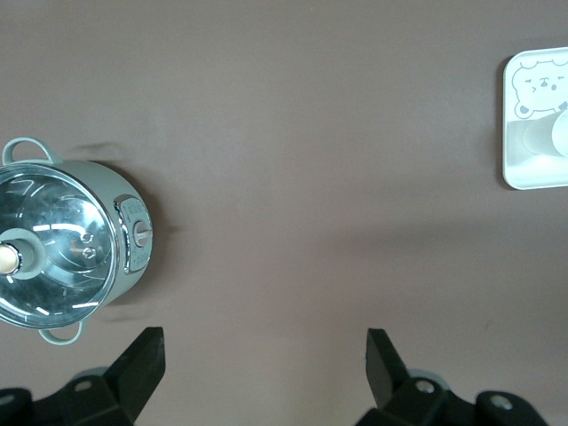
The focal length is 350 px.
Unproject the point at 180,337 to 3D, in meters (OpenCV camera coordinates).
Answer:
(-0.198, 0.226, 0.639)

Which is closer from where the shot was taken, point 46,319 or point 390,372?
point 390,372

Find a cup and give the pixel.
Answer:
(561,132)

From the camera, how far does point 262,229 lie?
1.988ft

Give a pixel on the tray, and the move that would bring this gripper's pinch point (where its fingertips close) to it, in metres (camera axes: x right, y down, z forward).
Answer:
(532,174), offset (0.425, -0.134, 0.410)

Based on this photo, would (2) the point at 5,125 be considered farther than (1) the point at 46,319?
Yes

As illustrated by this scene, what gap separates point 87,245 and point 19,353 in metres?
0.302

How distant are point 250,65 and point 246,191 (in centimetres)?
20.9

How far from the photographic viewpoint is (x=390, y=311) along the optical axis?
62.1 centimetres

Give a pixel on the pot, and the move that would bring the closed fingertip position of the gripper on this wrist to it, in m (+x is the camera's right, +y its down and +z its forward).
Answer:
[63, 240], offset (-0.354, -0.024, 0.391)

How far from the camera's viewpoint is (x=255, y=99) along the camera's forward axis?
574mm

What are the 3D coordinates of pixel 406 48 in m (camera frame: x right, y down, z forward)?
(0.196, -0.275, 0.556)

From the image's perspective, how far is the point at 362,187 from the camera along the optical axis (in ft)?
1.938

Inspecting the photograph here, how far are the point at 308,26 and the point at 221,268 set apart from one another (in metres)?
0.435

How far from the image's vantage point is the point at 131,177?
599 mm

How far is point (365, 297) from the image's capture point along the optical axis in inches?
24.34

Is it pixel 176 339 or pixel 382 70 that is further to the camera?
pixel 176 339

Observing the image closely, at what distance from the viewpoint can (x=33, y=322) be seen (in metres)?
0.515

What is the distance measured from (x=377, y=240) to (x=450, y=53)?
0.330m

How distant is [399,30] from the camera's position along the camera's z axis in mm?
553
